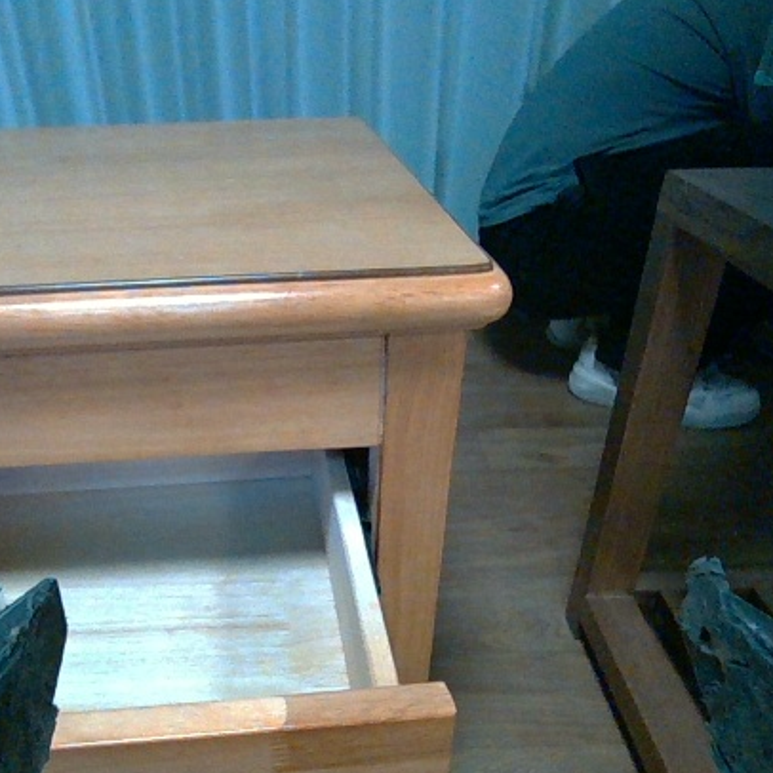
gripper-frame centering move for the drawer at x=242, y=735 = left: 26 mm, then down: 129 mm
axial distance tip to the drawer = 79 mm
